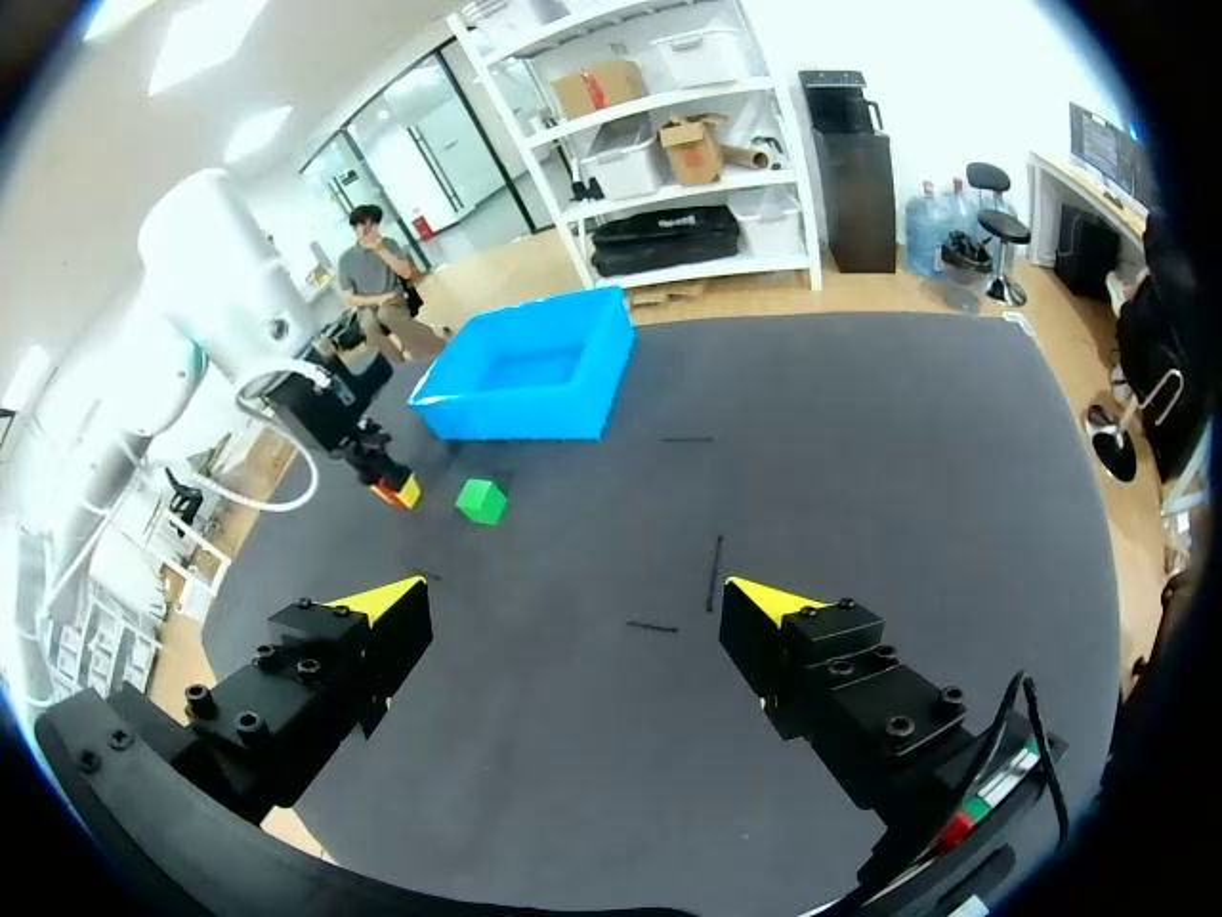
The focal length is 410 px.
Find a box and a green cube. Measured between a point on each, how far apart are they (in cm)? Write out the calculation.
Box: at (512, 417), depth ~ 39.1 cm
Green cube: at (482, 501), depth ~ 35.0 cm
Difference across the image ~ 8.0 cm
Depth difference = 39.1 - 35.0 = 4.1 cm
Distance = sqrt(difference across the image**2 + depth difference**2) = sqrt(8.0**2 + 4.1**2) = 9.0 cm
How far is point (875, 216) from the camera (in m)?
1.23
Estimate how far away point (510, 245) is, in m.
3.46
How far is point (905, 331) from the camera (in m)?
0.32
